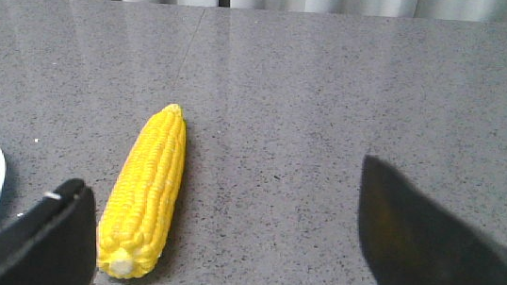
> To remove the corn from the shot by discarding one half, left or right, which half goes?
left
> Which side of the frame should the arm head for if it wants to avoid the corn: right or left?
right
